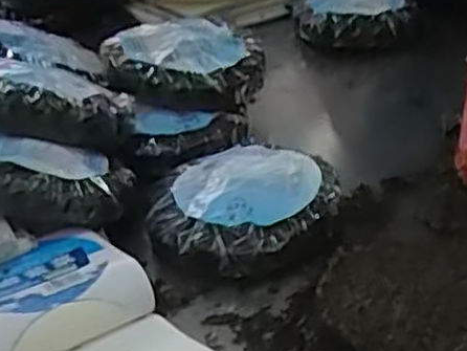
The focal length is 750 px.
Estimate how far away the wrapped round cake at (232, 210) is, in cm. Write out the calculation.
Endpoints: (151, 242), (338, 179)
Physical size ≈ 20.5 cm
Size in pixels = √((338 - 151)² + (242 - 179)²) = 197 px
Distance from the camera = focal length · physical size / size in pixels = 750 · 20.5 / 197 = 78.0 cm
